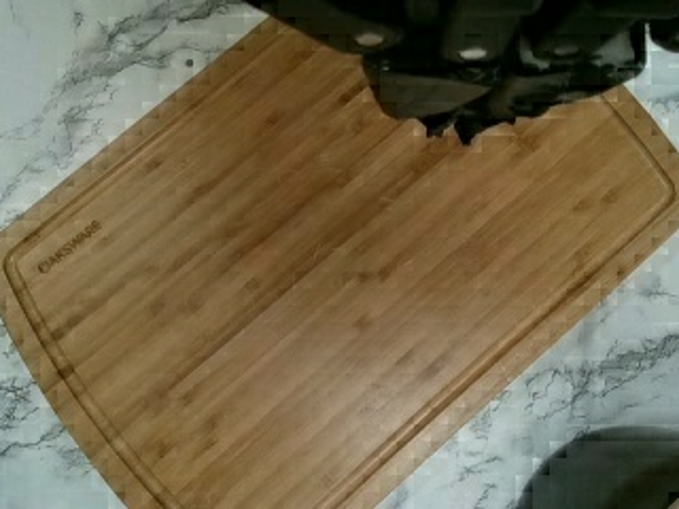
> The point at (141,374) is how far from the camera?
Judging by eye, the point at (141,374) is 42.2cm from the camera.
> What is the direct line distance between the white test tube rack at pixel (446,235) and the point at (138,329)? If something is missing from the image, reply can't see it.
can't see it
> Point to the bare board. If something is missing from the image, reply can't see it.
(296,319)
